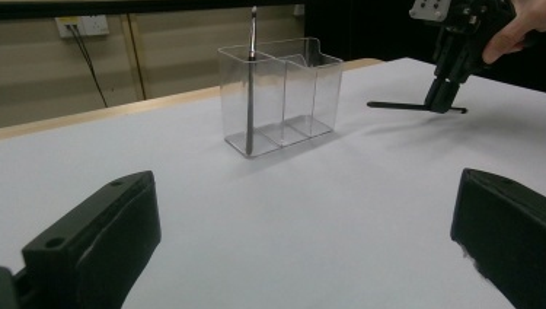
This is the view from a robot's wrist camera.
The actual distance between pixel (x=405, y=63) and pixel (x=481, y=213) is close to 26 inches.
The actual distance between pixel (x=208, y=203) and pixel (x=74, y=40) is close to 50 inches.
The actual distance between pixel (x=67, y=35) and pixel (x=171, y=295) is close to 52 inches.
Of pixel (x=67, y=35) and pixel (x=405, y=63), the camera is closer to pixel (x=405, y=63).
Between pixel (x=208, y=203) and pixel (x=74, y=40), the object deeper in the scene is pixel (x=74, y=40).
